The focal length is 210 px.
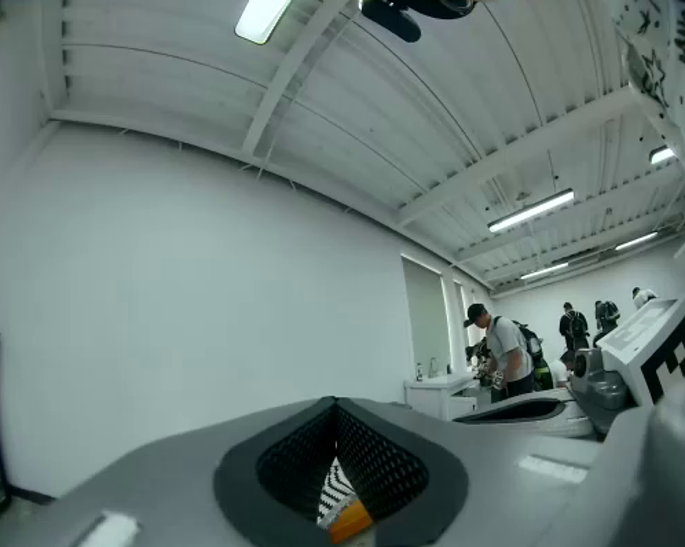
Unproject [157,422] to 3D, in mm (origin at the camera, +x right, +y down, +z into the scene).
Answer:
(-984, 758, 691)

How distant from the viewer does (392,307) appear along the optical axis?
2191mm

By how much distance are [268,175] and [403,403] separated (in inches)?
100.79

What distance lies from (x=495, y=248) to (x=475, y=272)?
121.7 cm

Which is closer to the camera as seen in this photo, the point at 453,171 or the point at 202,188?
the point at 202,188

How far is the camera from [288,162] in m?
1.71

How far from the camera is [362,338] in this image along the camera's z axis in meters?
1.77

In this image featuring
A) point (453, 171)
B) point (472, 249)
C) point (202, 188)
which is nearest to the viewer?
point (202, 188)

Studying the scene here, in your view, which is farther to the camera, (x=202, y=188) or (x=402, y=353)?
(x=402, y=353)

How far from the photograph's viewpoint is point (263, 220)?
1589 mm

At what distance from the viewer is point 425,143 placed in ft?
5.46

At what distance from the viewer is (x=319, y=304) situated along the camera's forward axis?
5.350 ft

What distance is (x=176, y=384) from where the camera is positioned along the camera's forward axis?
0.84m

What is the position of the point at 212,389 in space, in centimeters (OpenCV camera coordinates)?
(-74.9, 65.1, 95.2)

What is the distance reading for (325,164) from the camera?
186.1cm

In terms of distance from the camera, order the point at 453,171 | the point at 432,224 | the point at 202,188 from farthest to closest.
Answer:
1. the point at 432,224
2. the point at 453,171
3. the point at 202,188

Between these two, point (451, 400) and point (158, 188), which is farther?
point (451, 400)

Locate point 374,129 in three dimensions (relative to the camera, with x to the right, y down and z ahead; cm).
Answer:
(26.7, -118.9, 156.0)

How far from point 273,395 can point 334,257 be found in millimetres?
1257

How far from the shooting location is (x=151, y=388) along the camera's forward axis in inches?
29.55

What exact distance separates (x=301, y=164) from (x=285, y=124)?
39.6cm

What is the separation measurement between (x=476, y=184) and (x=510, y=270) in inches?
132.62

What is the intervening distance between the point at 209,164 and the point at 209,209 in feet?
1.54
